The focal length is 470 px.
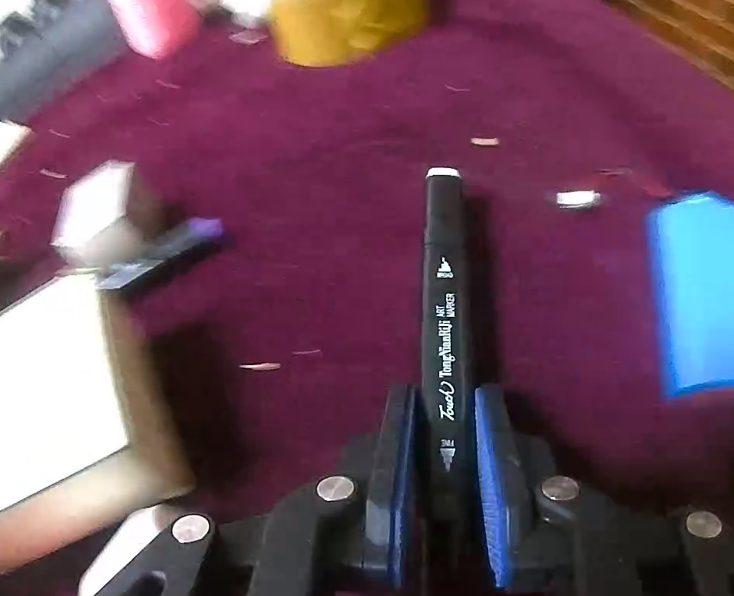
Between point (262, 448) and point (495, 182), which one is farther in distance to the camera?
point (495, 182)

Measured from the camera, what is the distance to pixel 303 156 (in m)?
0.223

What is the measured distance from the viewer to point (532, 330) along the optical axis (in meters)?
0.134

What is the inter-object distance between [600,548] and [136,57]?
62.1 centimetres

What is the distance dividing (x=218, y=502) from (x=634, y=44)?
0.289 meters

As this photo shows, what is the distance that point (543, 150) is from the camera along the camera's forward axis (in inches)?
6.92

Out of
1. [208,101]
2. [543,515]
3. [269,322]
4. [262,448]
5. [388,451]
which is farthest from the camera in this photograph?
[208,101]

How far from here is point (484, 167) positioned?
7.12 inches

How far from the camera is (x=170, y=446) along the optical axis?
0.134m

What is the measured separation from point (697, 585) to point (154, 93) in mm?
448

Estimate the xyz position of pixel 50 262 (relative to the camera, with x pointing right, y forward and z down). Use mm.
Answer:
(-206, 253, -19)

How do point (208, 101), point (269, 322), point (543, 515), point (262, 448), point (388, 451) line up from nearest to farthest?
point (543, 515) < point (388, 451) < point (262, 448) < point (269, 322) < point (208, 101)

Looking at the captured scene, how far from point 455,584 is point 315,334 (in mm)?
92

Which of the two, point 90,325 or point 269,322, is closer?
point 90,325

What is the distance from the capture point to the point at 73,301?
0.446ft

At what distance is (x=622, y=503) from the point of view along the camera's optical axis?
0.320ft

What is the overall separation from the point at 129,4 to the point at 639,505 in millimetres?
559

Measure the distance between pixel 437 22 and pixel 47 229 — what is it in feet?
1.017

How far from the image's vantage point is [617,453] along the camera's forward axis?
105mm

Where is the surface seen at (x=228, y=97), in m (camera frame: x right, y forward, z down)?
(-0.100, 0.297, -0.136)

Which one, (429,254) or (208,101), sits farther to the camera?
(208,101)

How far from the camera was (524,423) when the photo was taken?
0.119 m

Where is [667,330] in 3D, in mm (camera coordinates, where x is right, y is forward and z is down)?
(84, 114, 10)
